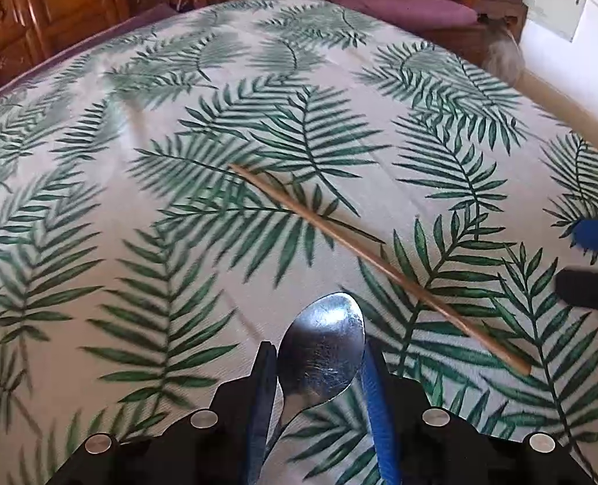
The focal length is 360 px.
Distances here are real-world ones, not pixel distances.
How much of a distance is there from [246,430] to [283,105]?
0.247 metres

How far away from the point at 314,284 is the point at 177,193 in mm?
106

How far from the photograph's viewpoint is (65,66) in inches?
15.41

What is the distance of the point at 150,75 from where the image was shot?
32.7 cm

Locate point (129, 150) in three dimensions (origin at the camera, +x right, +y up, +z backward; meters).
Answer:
(-0.129, 0.070, -0.243)

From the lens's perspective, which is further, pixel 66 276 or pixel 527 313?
pixel 66 276

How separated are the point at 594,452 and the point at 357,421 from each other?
0.125 metres

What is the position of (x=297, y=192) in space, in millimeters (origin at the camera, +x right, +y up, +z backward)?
(-1, 29, -208)

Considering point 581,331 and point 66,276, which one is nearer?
point 581,331

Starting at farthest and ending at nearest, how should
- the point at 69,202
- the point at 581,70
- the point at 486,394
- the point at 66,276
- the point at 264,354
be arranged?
the point at 581,70 → the point at 69,202 → the point at 66,276 → the point at 486,394 → the point at 264,354

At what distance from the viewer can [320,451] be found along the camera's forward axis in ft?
0.403

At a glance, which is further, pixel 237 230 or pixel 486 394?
pixel 237 230

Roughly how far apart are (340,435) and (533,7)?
179.9cm

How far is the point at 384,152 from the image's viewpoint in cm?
23.1

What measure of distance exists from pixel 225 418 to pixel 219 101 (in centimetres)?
26.1

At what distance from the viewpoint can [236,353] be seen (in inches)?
5.89

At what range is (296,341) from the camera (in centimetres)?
12.2

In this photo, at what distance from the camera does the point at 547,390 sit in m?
0.129

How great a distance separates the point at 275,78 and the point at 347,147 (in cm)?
12.0

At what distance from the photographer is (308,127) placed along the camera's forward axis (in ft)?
0.818

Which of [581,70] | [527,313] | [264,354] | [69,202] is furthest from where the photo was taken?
[581,70]

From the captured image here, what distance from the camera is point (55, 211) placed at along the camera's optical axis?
209 mm

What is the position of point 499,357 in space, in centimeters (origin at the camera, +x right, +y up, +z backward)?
(9.4, -5.3, -14.2)
